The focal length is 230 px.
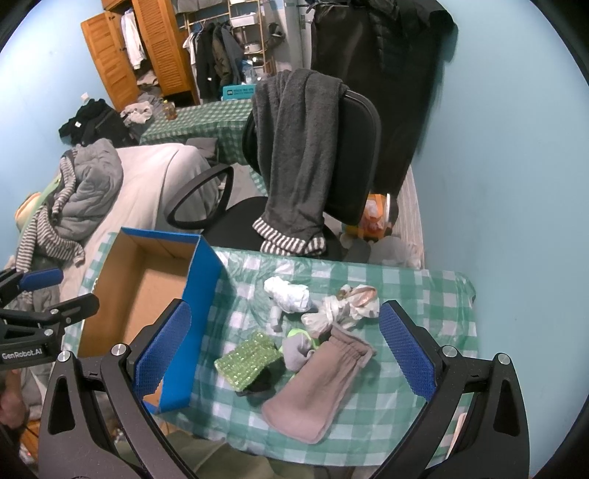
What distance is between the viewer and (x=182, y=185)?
1.129 meters

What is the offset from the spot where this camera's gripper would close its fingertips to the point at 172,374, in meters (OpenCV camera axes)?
(-0.171, 0.168, 0.139)

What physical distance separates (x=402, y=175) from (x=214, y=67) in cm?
187.8

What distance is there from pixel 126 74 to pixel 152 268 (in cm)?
262.8

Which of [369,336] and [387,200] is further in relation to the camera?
[387,200]

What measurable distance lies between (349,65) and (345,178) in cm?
50.6

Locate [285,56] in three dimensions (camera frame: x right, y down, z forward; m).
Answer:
(0.006, -1.863, 1.773)

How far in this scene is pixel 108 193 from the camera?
0.927 m

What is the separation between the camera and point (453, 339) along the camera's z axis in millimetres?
315

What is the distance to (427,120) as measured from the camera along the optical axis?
0.704 metres

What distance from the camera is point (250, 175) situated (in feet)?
5.296

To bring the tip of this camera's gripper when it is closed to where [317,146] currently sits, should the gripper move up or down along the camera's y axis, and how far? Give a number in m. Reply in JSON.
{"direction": "up", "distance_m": 0.274}

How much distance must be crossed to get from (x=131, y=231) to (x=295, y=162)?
0.464 metres

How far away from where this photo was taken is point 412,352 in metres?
0.072

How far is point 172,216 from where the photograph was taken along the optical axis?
26.22 inches

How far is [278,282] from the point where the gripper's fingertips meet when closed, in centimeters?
26.9

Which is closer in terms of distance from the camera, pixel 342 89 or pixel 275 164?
pixel 342 89

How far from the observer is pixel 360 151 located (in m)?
0.481

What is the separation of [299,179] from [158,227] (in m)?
0.776

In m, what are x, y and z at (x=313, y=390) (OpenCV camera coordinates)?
(0.042, 0.222, 0.278)

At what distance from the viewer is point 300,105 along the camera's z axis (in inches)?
20.16

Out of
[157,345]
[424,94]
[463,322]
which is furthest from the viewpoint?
[424,94]

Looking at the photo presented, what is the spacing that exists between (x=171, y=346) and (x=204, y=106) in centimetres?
206.6

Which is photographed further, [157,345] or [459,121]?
[459,121]

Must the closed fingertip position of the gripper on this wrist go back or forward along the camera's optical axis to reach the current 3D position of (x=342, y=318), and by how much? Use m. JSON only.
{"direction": "forward", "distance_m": 0.227}

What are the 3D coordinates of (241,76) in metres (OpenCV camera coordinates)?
(-0.390, -1.463, 1.647)

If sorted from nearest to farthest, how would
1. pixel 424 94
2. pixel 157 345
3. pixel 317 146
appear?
pixel 157 345
pixel 317 146
pixel 424 94
